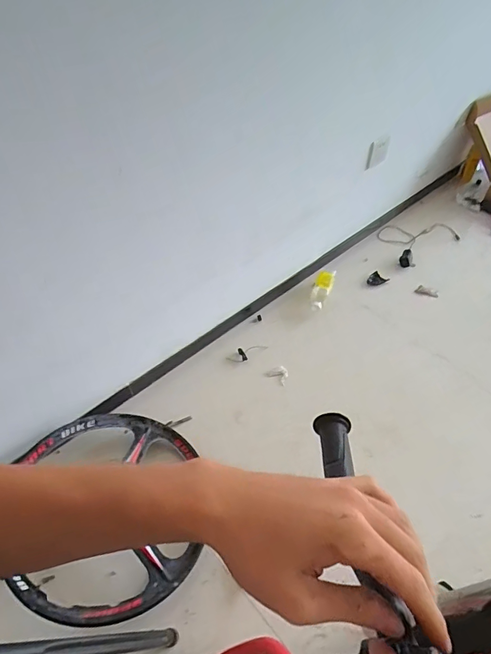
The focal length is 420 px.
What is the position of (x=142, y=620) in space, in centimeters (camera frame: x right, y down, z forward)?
(-18.6, 53.2, 75.6)

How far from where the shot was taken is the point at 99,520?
26.1 centimetres

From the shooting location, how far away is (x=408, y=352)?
3.693ft

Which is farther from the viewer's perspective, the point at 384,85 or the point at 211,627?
the point at 384,85

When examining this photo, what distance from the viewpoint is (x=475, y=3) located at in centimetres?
111.2

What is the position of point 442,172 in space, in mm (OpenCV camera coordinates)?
(801, -628, 1693)

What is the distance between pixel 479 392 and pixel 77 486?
1.064m

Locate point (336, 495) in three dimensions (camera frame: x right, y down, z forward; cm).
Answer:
(5.3, 9.8, 24.2)

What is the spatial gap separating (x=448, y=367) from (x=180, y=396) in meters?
0.712

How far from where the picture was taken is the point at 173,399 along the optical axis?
1099 millimetres

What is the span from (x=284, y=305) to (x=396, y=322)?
332 millimetres

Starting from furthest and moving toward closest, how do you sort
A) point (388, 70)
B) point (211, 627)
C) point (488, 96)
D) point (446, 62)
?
point (488, 96) > point (446, 62) > point (388, 70) > point (211, 627)

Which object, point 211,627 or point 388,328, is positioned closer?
point 211,627

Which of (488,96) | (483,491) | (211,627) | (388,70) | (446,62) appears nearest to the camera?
(211,627)

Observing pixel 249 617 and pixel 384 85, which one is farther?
pixel 384 85

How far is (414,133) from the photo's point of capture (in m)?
1.322

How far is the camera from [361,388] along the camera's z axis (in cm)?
108.4

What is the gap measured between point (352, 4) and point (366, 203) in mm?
632

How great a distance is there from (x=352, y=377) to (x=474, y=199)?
1.031m

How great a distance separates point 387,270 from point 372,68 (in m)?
0.598

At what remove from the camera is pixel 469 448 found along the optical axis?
0.979 m

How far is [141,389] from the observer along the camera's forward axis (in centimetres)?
109.4

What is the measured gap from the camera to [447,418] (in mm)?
1020
